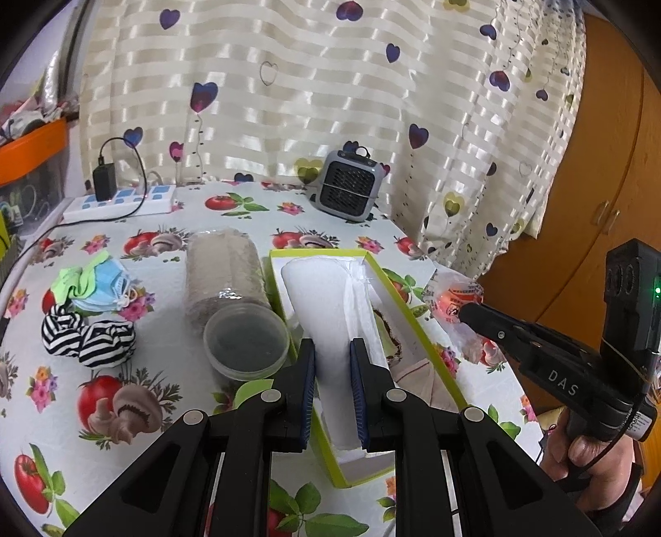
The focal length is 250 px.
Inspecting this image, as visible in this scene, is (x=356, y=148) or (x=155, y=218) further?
(x=356, y=148)

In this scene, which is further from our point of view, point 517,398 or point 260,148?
point 260,148

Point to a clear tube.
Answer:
(225, 273)

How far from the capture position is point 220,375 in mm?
215

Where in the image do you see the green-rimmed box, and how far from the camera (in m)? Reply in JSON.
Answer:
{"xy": [417, 326], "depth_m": 0.287}

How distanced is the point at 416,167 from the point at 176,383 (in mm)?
652

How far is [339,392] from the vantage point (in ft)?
0.363

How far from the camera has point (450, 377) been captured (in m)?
0.240

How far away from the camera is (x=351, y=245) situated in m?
0.448

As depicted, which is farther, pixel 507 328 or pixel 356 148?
pixel 356 148

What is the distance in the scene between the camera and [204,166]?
47.8 cm

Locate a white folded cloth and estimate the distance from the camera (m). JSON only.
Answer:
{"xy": [326, 298], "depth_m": 0.127}

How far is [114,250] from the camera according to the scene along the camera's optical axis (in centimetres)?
28.2

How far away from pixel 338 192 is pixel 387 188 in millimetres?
249

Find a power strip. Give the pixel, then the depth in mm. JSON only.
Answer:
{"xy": [120, 203], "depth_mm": 333}

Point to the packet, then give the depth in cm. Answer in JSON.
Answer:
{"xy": [455, 298], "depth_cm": 17.6}

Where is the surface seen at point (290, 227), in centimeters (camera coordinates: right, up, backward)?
(-7.0, 9.4, -44.4)

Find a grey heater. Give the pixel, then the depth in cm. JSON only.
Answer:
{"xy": [349, 186], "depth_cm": 47.1}

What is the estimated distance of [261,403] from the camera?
0.240 feet

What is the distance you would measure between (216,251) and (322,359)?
0.185m

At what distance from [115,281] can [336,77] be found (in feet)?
1.802

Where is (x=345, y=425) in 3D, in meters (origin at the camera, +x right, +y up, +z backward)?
(0.007, -0.066, -0.103)

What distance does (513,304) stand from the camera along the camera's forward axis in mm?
826
